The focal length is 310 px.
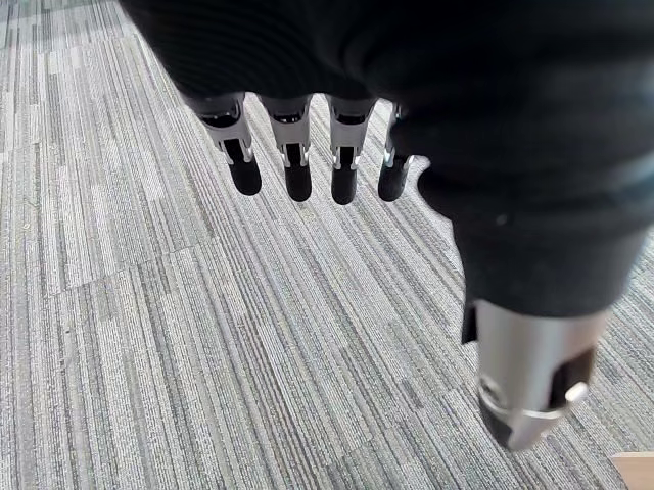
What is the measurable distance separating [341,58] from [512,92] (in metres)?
0.028

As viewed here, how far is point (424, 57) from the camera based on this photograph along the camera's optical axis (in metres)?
0.039

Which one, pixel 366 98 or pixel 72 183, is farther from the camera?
pixel 72 183

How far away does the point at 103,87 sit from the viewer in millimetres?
900

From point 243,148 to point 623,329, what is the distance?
0.774 m

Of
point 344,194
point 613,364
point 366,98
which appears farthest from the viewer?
point 613,364

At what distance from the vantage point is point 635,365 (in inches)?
21.89

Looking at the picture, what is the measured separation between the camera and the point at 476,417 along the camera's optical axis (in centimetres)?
49.9

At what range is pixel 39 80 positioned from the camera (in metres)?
0.906

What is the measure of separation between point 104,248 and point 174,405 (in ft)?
1.165

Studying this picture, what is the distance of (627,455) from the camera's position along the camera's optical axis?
15.91 inches

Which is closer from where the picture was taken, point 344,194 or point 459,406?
point 344,194

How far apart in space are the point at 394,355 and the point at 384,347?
0.022 meters

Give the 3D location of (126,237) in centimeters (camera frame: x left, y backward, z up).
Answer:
(43.4, -64.3, 3.3)

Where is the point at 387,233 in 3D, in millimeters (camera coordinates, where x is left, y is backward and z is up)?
(-115, -682, 45)

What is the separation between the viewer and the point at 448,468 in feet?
1.507

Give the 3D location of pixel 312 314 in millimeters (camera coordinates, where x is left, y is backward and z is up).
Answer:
(44, -575, -114)

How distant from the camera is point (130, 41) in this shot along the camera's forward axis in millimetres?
1036

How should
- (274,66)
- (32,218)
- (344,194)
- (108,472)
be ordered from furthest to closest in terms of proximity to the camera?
(32,218) → (108,472) → (344,194) → (274,66)

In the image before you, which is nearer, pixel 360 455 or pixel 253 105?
pixel 360 455

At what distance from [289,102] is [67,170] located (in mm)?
898

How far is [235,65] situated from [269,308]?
54.4cm

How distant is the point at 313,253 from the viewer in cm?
64.4
